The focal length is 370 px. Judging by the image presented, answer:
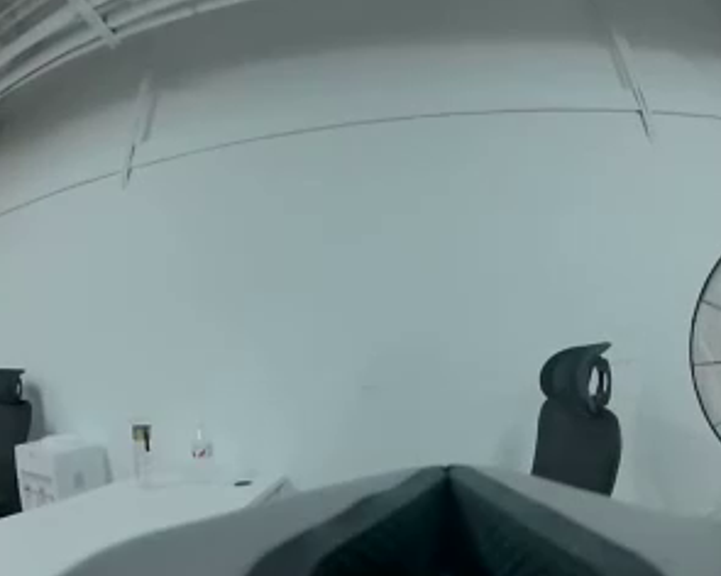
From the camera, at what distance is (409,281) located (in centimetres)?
133.2

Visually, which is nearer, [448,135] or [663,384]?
[663,384]

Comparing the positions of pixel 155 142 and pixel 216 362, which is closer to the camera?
pixel 216 362

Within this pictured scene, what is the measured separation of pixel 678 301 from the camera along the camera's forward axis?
42.80 inches

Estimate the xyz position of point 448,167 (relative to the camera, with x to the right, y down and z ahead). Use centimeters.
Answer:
(33.9, -48.7, 139.3)

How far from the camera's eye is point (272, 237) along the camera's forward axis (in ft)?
4.897

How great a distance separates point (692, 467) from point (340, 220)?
1.692 m

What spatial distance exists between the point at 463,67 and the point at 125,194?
1741 millimetres

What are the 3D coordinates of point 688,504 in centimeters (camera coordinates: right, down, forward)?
(119.4, 84.9, 92.2)

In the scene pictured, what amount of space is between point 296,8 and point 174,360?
1.908m

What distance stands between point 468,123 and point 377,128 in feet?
1.261

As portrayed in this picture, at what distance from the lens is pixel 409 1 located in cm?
165.7

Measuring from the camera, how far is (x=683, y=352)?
1.046 metres

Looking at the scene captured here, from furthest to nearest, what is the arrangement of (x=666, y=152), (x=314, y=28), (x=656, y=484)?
1. (x=314, y=28)
2. (x=666, y=152)
3. (x=656, y=484)

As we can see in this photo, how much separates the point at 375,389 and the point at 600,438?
0.798 m

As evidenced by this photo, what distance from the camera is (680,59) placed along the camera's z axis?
1.274m

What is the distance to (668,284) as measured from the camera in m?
1.109

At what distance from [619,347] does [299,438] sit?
1.222 m

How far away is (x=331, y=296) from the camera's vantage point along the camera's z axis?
54.62 inches

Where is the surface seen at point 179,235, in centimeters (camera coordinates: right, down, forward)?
(-80.6, -22.9, 160.4)

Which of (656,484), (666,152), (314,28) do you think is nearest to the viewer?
(656,484)

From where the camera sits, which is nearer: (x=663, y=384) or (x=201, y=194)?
(x=663, y=384)

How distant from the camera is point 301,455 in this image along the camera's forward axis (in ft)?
4.239
